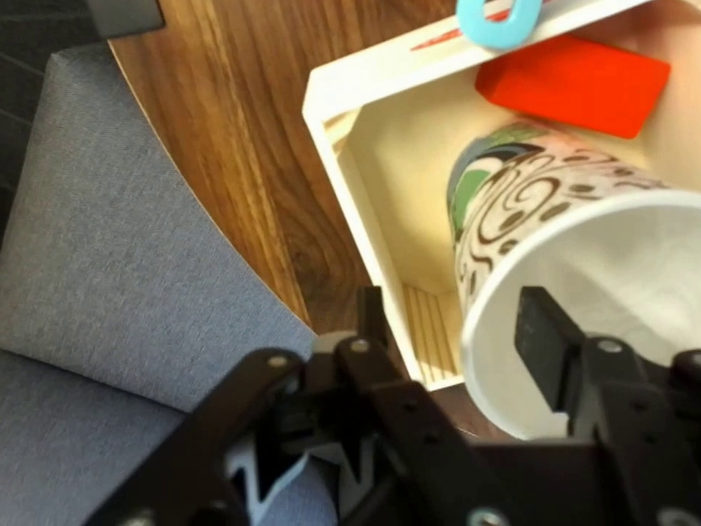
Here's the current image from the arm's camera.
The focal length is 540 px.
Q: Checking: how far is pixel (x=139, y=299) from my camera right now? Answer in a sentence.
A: It's roughly 41.5 in from the lens.
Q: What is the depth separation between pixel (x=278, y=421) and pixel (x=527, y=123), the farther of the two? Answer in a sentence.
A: I'd say 4.0 in.
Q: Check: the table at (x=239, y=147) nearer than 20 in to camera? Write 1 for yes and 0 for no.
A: 1
